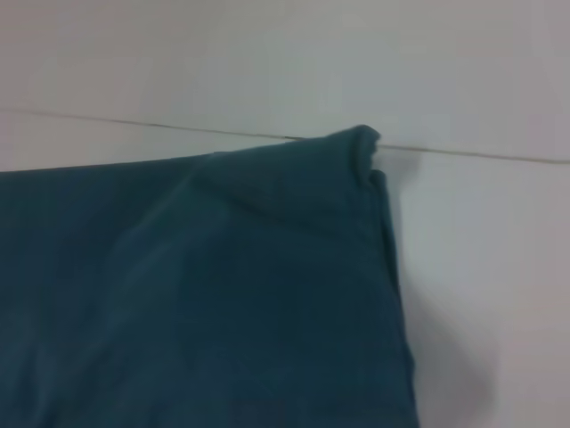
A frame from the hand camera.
(1) camera to the point at (348, 147) distance pls
Measure in inches. Return JSON.
Solution: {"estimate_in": 13.6}
(2) What depth would a depth sensor at the camera report for the point at (245, 47)? Measure in inches. Return JSON.
Solution: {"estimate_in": 17.2}
(3) Taking depth into account, what's the distance between the point at (348, 147) and the point at (256, 119)? Measure in inches. Return JSON.
Solution: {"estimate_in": 3.1}
(4) Tell me how far into the scene the point at (256, 119) sits, measured from the camera. Measure in inches. Return JSON.
Solution: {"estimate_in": 15.2}
(5) What's the camera depth reading for the point at (441, 126)? Measure in inches. Return JSON.
Solution: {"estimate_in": 14.0}
